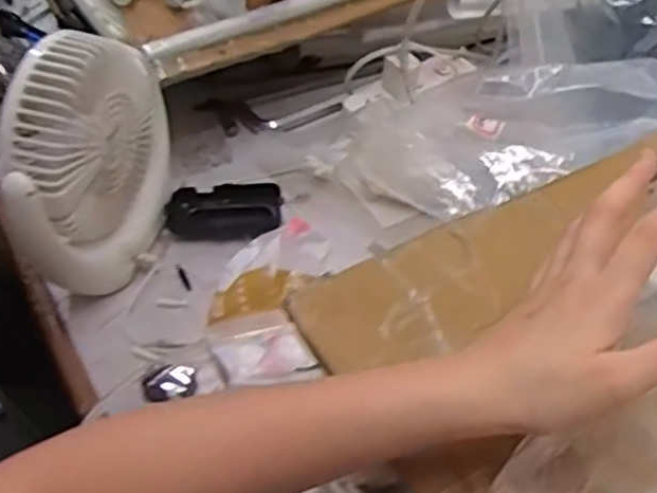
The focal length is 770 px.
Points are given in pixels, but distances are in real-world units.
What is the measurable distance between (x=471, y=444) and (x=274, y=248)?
277 millimetres

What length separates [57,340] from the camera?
2.172 ft

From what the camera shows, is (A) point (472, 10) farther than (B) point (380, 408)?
Yes

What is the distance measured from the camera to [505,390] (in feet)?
1.14

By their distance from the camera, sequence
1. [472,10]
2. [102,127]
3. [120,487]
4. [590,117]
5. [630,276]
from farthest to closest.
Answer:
1. [472,10]
2. [590,117]
3. [102,127]
4. [630,276]
5. [120,487]

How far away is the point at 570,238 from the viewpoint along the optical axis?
0.40 metres

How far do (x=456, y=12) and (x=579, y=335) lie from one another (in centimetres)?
61.9

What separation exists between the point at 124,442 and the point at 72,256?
33.0 centimetres

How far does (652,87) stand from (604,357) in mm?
439

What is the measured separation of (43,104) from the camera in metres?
0.56

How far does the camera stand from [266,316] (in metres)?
0.62

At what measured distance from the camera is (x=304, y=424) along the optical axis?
34.0 centimetres

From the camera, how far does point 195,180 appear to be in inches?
31.78

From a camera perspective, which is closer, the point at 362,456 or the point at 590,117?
the point at 362,456

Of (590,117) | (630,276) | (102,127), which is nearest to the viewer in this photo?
(630,276)

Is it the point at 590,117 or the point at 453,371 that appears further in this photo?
the point at 590,117

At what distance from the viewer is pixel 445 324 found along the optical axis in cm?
47.7

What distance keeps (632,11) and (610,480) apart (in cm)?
61.5

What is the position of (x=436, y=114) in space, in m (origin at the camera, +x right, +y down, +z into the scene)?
(0.104, -0.127, 0.747)

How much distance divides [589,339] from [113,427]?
8.65 inches

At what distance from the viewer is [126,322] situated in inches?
26.30

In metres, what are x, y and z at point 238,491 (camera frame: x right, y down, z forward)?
(-0.041, 0.111, 0.346)

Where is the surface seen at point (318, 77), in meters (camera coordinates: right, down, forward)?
(-0.012, -0.208, 0.946)
